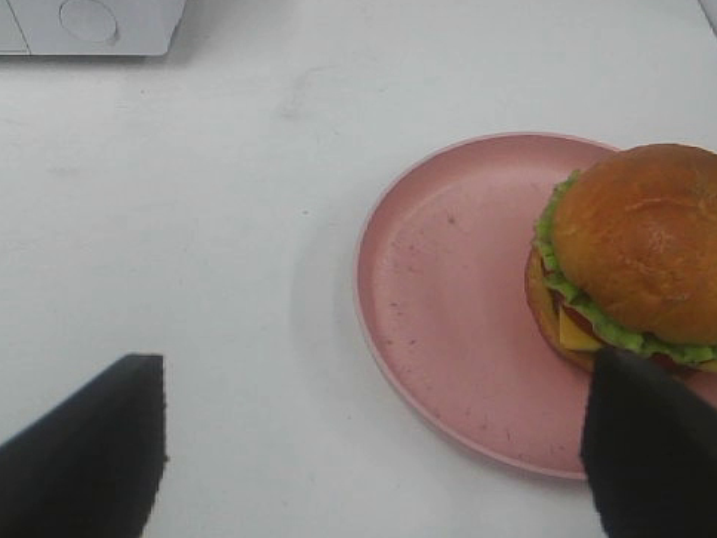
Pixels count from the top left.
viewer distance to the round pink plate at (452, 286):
0.41m
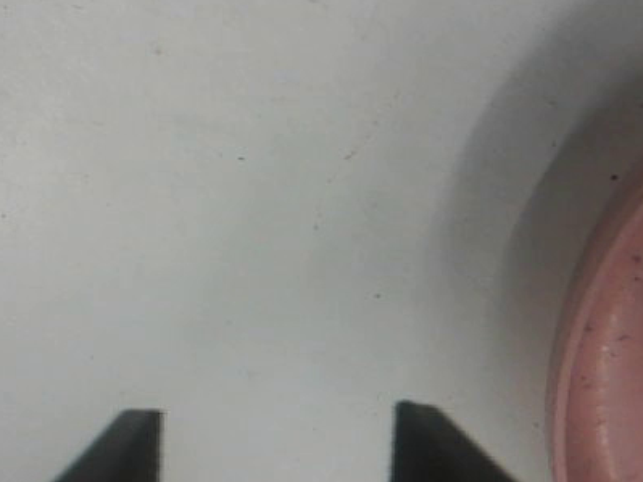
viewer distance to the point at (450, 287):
0.24m
